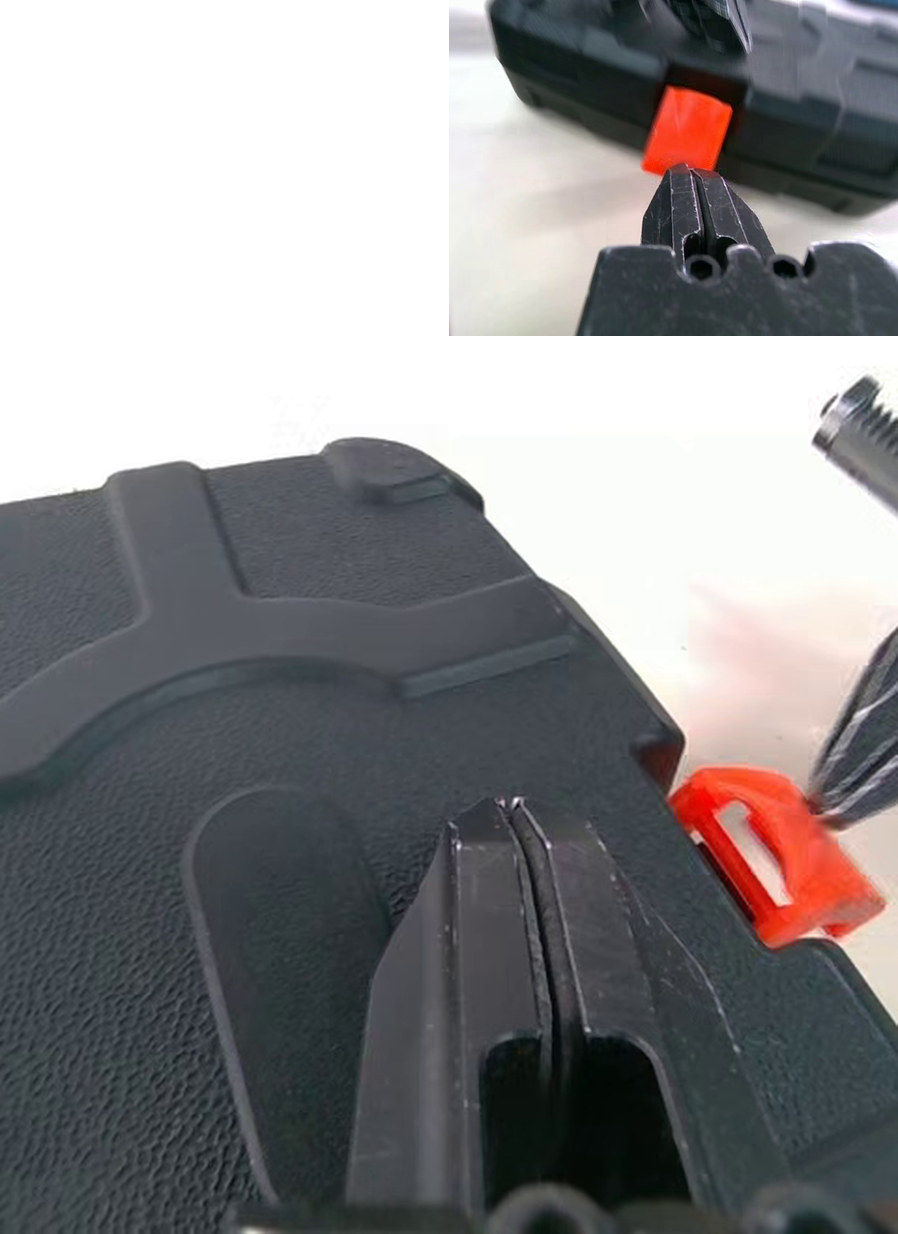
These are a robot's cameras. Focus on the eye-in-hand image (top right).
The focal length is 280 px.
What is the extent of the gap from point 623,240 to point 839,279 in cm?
9.3

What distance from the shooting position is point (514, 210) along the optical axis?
0.412 ft

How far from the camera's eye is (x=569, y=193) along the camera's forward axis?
0.443 feet

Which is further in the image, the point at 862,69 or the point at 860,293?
the point at 862,69

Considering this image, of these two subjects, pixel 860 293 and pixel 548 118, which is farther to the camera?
pixel 548 118

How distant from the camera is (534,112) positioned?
165 millimetres

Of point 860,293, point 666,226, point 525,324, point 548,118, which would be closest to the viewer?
point 860,293

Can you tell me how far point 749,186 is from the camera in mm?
153

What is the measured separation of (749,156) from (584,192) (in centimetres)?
8.2

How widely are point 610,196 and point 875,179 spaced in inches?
5.01

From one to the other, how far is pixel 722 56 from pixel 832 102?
5.2cm

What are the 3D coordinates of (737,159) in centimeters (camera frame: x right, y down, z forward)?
(3.3, -0.3, 13.7)

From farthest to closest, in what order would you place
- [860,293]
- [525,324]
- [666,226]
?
[525,324] > [666,226] > [860,293]

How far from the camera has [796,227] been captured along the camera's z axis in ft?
0.467

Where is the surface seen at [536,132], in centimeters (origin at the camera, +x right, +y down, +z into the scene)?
(-7.6, -1.9, 15.6)

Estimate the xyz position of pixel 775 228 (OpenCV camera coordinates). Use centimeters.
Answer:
(5.3, 3.2, 14.0)

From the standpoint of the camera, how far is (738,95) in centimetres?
12.0

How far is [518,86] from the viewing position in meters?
0.153

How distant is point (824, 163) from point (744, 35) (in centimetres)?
7.3

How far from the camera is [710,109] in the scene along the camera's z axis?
113mm

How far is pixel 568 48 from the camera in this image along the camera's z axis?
0.122 meters

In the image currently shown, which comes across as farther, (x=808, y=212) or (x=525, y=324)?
(x=808, y=212)

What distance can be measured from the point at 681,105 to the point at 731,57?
0.038m
